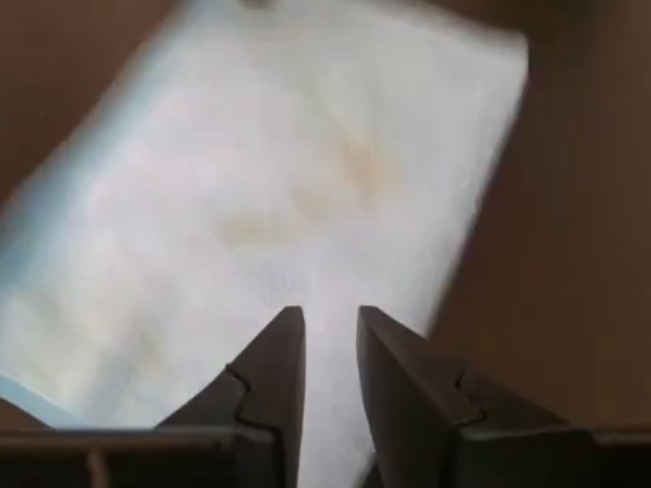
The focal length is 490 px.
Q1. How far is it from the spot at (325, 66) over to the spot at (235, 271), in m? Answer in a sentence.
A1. Taking depth into account, the spot at (325, 66) and the spot at (235, 271) are 0.106 m apart.

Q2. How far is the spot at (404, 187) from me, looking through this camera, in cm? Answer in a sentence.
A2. From where the picture was taken, the spot at (404, 187) is about 20.3 cm away.

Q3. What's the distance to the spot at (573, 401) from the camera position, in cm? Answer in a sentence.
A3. The spot at (573, 401) appears at a camera distance of 17.4 cm.

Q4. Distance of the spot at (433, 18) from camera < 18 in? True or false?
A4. True

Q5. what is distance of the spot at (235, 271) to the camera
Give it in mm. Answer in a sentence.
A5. Seen from the camera, the spot at (235, 271) lies at a depth of 189 mm.

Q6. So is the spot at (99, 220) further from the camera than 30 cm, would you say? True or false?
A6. False

